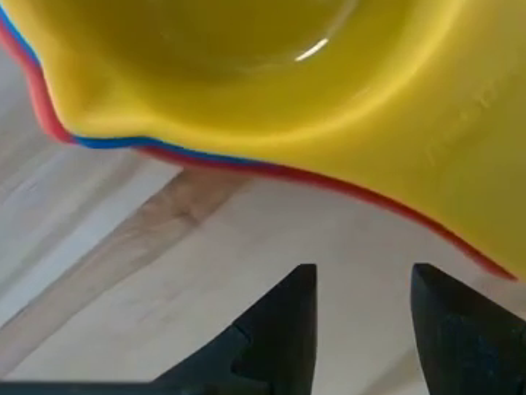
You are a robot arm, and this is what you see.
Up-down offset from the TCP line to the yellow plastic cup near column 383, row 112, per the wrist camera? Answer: Up by 4.4 cm.
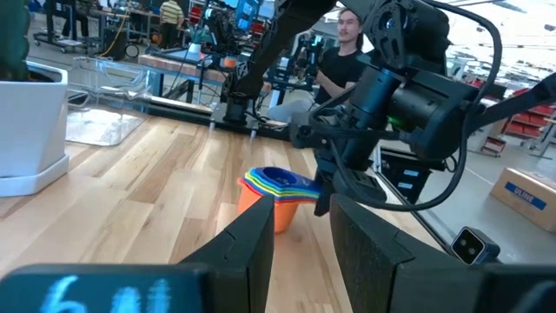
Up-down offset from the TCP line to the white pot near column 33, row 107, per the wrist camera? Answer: Up by 0.4 cm.
